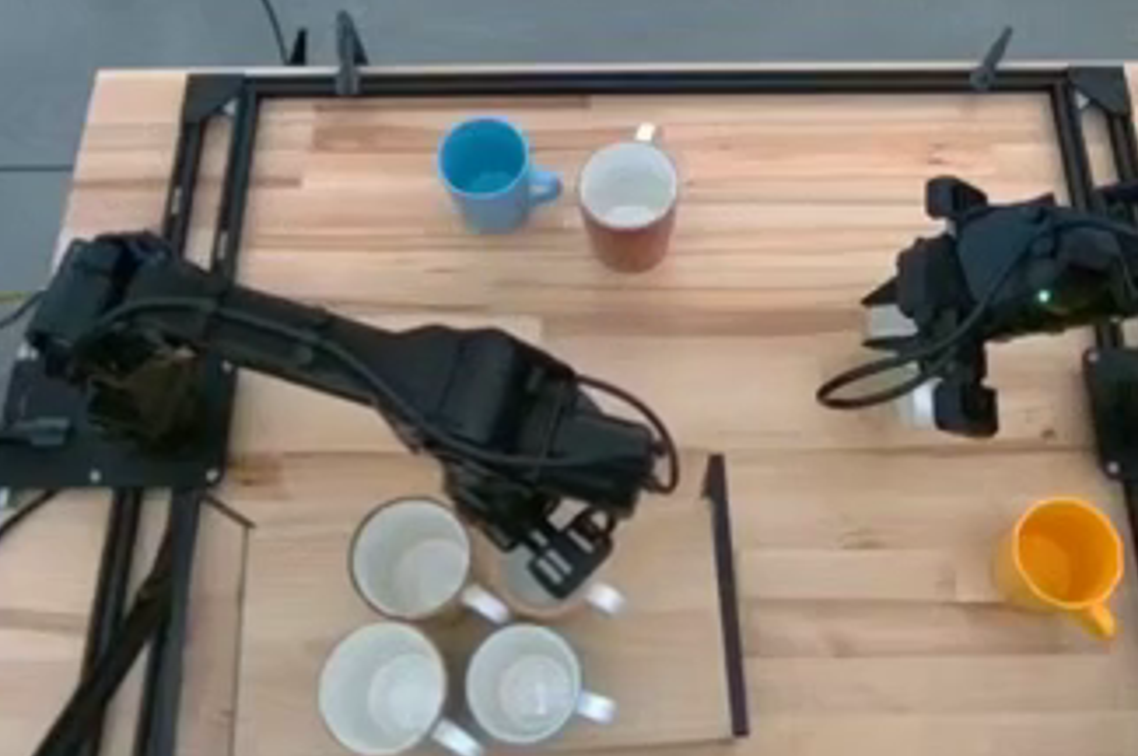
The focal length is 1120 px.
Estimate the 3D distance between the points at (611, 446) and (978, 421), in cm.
25.6
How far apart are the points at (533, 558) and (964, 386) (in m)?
0.312
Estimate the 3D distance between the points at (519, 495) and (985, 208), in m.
0.388
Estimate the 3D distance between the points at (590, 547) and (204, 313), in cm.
29.9
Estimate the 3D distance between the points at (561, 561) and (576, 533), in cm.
2.1
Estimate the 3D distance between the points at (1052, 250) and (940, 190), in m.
0.160
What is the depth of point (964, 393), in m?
0.745
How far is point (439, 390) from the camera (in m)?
0.625
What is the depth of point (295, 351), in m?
0.628
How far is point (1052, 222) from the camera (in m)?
0.639
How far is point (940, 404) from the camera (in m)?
0.748
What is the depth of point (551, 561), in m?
0.754
